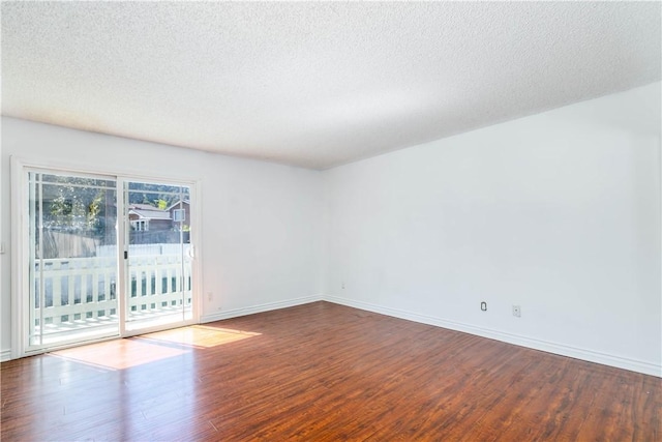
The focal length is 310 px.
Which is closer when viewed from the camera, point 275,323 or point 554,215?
point 554,215

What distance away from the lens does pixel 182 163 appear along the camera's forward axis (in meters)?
4.36

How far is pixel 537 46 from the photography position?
207cm

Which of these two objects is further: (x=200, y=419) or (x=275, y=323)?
(x=275, y=323)

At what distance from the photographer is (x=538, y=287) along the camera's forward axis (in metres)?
3.31

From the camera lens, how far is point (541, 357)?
308 centimetres

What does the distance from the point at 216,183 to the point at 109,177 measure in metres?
1.31

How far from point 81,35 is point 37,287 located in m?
2.86

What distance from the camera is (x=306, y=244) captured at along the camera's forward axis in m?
5.76

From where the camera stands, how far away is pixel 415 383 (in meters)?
2.61

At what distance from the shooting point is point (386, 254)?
4.86 meters

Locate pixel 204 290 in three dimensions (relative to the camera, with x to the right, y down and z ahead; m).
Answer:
(-1.80, 0.99, 4.47)

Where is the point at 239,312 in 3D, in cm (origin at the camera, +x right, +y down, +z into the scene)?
(-140, 139, 481)

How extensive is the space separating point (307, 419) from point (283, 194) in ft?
12.7

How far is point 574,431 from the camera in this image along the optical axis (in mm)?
1974

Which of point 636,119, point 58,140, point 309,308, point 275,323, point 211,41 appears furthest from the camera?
point 309,308

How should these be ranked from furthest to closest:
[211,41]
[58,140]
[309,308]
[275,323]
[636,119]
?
1. [309,308]
2. [275,323]
3. [58,140]
4. [636,119]
5. [211,41]

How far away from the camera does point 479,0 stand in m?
1.65

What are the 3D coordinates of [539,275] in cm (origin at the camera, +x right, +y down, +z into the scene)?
(219, 58, 330)

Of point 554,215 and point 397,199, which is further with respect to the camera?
point 397,199

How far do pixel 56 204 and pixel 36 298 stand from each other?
1026 millimetres

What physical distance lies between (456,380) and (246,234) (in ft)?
11.6

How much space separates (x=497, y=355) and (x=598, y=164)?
2079mm
